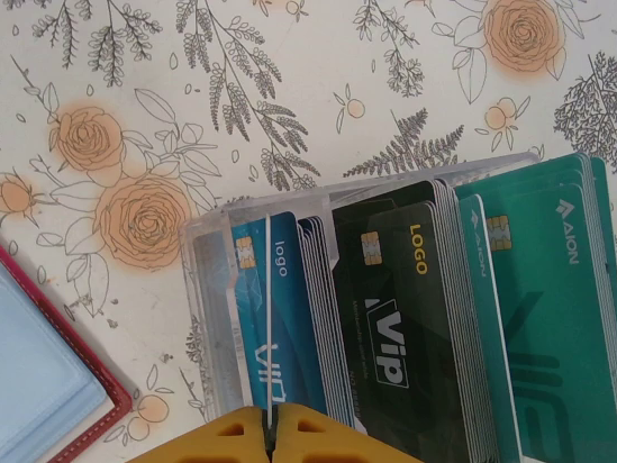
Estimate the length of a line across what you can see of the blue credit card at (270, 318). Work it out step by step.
Physical size: about 2.4 cm
Edge pixels: (239, 323), (309, 312)
Size in the image = sqrt((309 - 239)^2 + (323 - 312)^2) = 71 px
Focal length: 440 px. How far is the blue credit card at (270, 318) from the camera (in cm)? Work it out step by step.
Distance = focal length * physical size / size in the image = 440 * 2.4 / 71 = 14.9 cm
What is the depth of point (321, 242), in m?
0.141
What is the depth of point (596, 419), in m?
0.125
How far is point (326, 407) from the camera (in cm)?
14.1
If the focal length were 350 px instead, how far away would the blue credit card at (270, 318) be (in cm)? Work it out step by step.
Distance = focal length * physical size / size in the image = 350 * 2.4 / 71 = 11.8 cm
